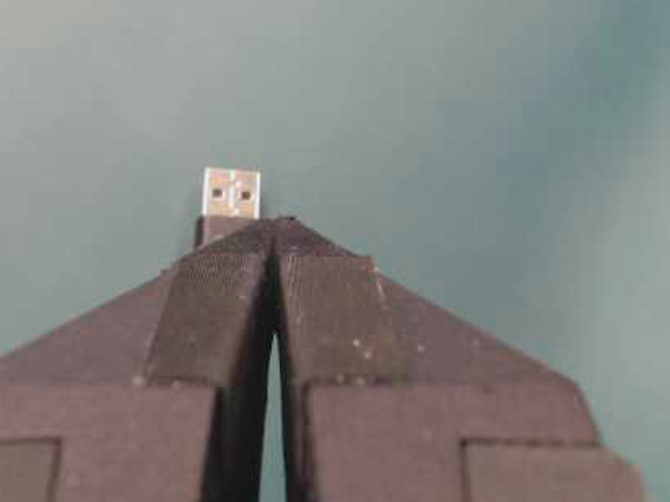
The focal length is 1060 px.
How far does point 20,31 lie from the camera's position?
24.6 centimetres

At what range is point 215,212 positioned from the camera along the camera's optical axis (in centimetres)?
22.4

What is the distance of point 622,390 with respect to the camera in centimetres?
21.1

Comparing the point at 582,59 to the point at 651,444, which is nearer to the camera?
the point at 651,444

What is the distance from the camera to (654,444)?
8.09 inches

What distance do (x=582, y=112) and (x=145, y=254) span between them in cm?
10.8

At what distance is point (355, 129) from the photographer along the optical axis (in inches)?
9.44

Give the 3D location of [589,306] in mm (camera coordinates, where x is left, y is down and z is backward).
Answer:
(-52, 11, -221)

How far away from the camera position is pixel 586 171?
0.240 meters

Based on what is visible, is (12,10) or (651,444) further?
(12,10)

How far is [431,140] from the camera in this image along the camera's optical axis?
9.46 inches

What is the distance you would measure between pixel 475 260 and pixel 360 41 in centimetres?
6.6

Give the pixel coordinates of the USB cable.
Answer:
[233,195]

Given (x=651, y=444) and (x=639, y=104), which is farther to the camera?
(x=639, y=104)

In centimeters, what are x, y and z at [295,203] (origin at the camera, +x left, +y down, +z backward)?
(0.9, -1.0, -22.7)

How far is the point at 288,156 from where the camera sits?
0.233 metres

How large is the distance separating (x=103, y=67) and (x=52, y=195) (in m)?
0.038

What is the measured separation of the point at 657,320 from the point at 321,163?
0.256ft
